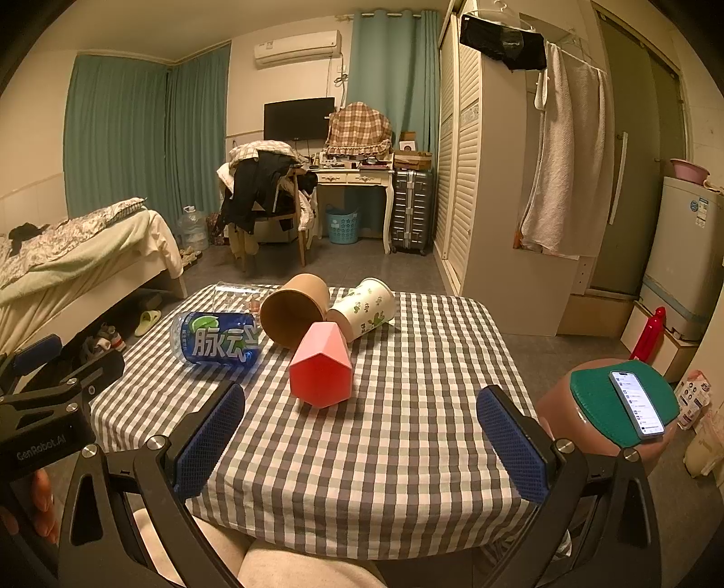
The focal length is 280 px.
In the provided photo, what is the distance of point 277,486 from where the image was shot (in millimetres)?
193

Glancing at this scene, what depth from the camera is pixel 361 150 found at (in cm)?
218.1

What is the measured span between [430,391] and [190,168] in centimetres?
374.9

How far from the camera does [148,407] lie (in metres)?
0.248

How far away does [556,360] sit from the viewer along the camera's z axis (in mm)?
1103

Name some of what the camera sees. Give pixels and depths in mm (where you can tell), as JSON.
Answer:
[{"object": "clear glass", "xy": [236, 292]}, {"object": "white leaf-print cup", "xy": [364, 307], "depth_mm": 371}, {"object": "brown paper cup", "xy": [293, 316], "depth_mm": 404}, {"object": "pink faceted cup", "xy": [322, 364], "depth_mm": 256}, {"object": "cut blue bottle", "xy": [216, 338], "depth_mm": 298}, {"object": "checkered table", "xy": [408, 443], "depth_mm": 239}]

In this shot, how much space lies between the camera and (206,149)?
2.586 meters

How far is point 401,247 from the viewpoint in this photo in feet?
7.883

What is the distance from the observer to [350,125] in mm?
2162

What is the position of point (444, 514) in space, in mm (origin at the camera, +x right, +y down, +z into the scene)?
(67, 172, 174)

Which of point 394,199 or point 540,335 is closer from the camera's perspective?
point 540,335

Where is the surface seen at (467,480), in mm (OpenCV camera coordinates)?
(93, 155, 197)

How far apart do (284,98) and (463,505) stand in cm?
314.2

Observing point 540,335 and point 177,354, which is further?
point 540,335

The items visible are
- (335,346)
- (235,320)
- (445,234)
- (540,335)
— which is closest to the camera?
(335,346)

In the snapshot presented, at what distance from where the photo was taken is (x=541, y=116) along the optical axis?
79.5cm

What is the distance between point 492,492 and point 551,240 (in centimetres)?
116.3

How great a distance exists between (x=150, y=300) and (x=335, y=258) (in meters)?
1.439
